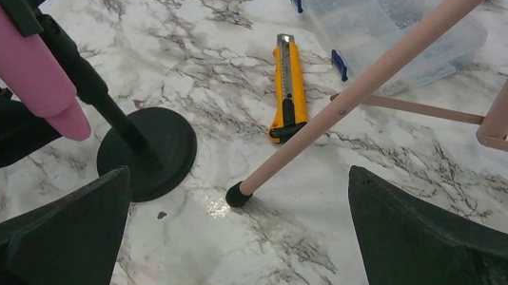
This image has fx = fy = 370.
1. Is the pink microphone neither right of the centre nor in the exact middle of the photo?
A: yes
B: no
A
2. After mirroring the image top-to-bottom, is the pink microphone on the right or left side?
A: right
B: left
B
